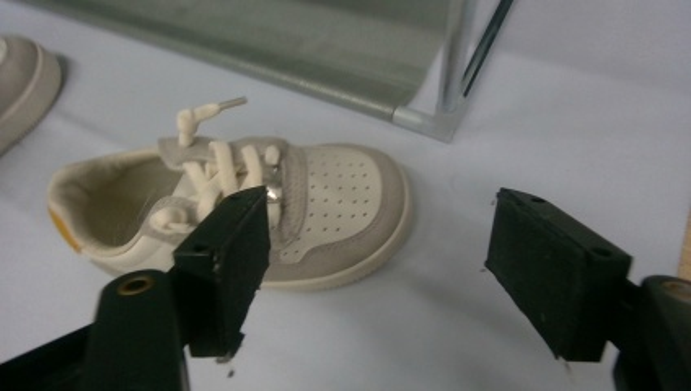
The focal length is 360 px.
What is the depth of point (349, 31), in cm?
25.2
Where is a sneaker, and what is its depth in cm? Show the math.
Position in the image: (131, 199)
Endpoints: (55, 174), (411, 207)
Apparent span = √((411 - 55)² + (207 - 174)²) = 358 px
Real span ≈ 15.9 cm
Distance = focal length × real span / apparent span = 360 × 15.9 / 358 = 16.0 cm
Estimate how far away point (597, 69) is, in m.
0.208
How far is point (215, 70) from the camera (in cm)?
26.2
